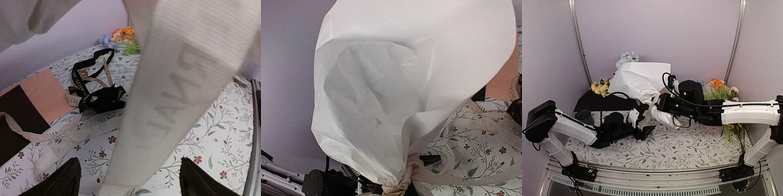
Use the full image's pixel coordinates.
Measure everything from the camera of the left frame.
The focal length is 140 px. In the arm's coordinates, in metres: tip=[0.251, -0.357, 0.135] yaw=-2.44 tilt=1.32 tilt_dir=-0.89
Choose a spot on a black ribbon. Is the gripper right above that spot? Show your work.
Black ribbon: at (100, 98)
Spot straight below the gripper: (126, 195)
Error right in the image ≈ -0.064 m
Error up in the image ≈ 0.206 m
Image right, in the arm's axes = (cos(yaw), sin(yaw)) = (cos(-2.44), sin(-2.44)) = (-0.764, -0.645)
Image up, in the arm's axes = (-sin(yaw), cos(yaw)) = (0.645, -0.764)
Move = error right * image right + error up * image up = -0.064 * (-0.764, -0.645) + 0.206 * (0.645, -0.764) = (0.182, -0.116) m
Goal = tip + move = (0.251, -0.357) + (0.182, -0.116) = (0.433, -0.473) m
Distance to move = sqrt(0.182^2 + (-0.116)^2) = 0.216 m
Lined up (within 0.02 m)? 0.216 >= 0.02, so no
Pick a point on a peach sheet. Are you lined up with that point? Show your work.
Peach sheet: at (42, 96)
Spot straight below the gripper: (126, 195)
Error right in the image ≈ -0.239 m
Error up in the image ≈ 0.225 m
Image right, in the arm's axes = (cos(yaw), sin(yaw)) = (cos(-2.44), sin(-2.44)) = (-0.764, -0.645)
Image up, in the arm's axes = (-sin(yaw), cos(yaw)) = (0.645, -0.764)
Move = error right * image right + error up * image up = -0.239 * (-0.764, -0.645) + 0.225 * (0.645, -0.764) = (0.328, -0.018) m
Goal = tip + move = (0.251, -0.357) + (0.328, -0.018) = (0.579, -0.375) m
Distance to move = sqrt(0.328^2 + (-0.018)^2) = 0.328 m
Lined up (within 0.02 m)? 0.328 >= 0.02, so no
